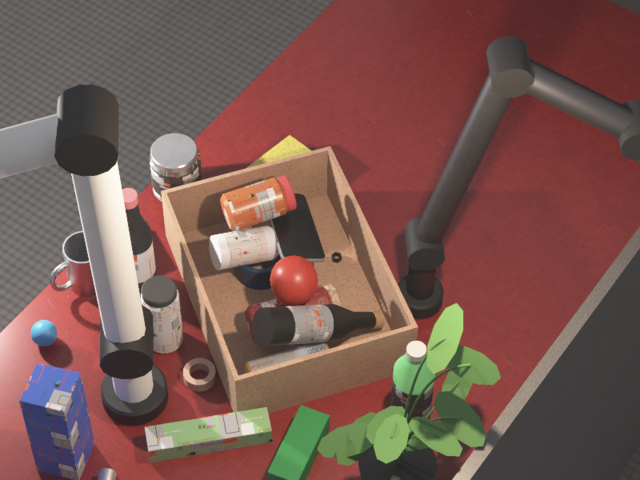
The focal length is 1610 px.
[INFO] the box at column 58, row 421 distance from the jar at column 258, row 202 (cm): 52
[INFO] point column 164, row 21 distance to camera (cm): 432
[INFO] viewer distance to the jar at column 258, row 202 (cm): 264
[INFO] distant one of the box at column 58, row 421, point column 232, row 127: point column 232, row 127
